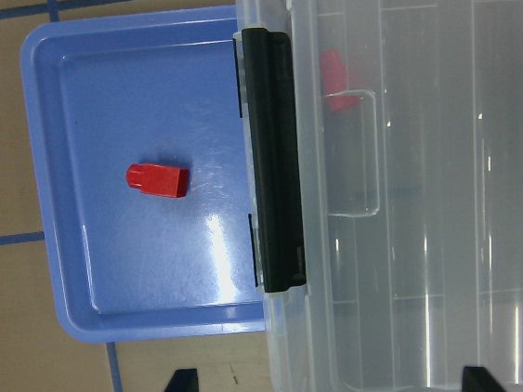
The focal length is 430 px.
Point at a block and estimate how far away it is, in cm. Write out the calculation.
Pixel: (159, 178)
Opposite edges: (125, 176), (188, 184)
Size in pixels = sqrt((188 - 125)**2 + (184 - 176)**2) = 64 px
Actual size ~ 6.2 cm
Depth = focal length * actual size / size in pixels = 430 * 6.2 / 64 = 41.7 cm
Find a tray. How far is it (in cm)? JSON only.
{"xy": [140, 300], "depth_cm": 47.7}
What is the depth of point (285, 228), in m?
0.30
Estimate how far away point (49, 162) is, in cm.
44.1
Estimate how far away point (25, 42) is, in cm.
42.7
